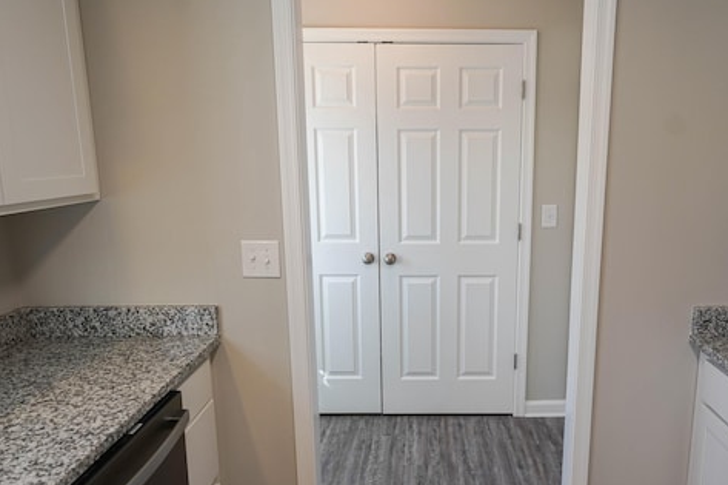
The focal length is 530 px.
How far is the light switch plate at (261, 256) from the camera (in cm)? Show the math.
Opposite edges: (241, 259), (280, 259)
Actual size ≈ 12.9 cm
Apparent size = 280 − 241 = 39 px
Depth = focal length × actual size ÷ apparent size = 530 × 12.9 ÷ 39 = 175.3 cm
